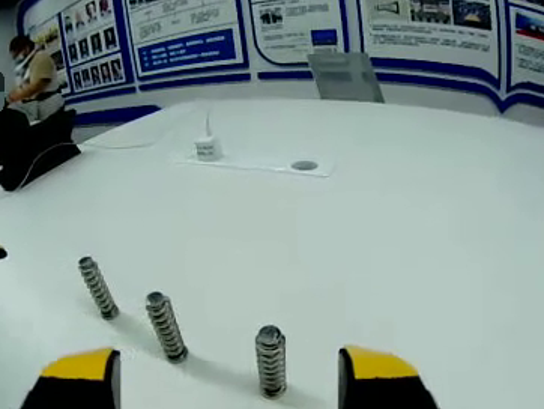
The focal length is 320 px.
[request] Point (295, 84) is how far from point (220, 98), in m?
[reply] Somewhere around 0.67 metres.
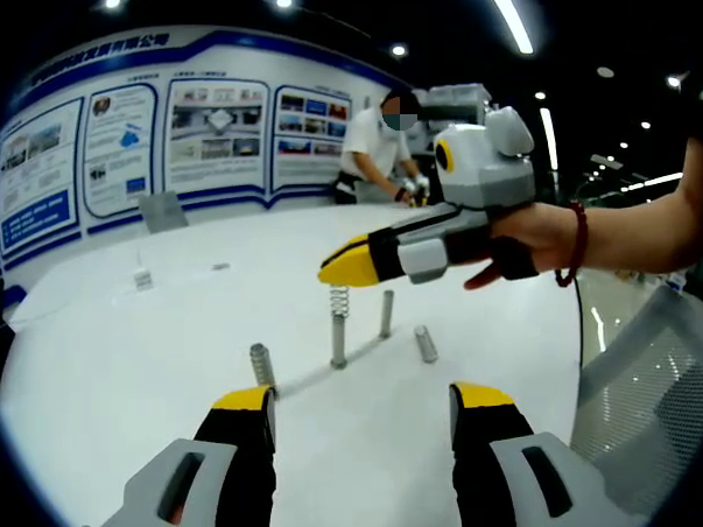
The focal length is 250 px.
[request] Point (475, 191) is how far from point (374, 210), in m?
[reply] Somewhere around 1.15 metres.
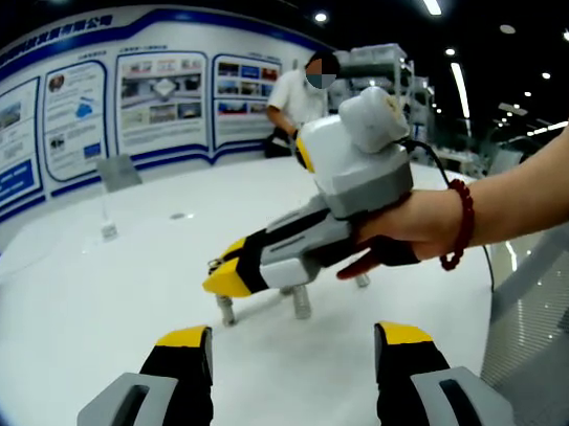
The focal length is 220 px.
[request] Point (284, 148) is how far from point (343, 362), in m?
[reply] Somewhere around 1.61 metres.
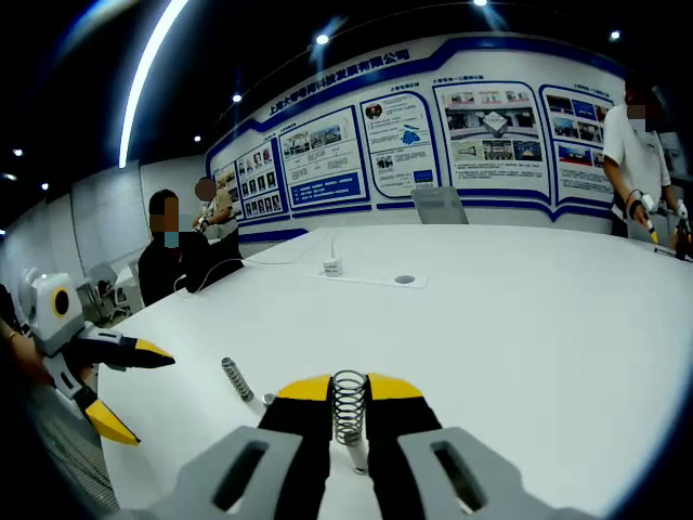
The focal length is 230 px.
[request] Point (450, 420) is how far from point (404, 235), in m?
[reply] Somewhere around 0.73 metres.
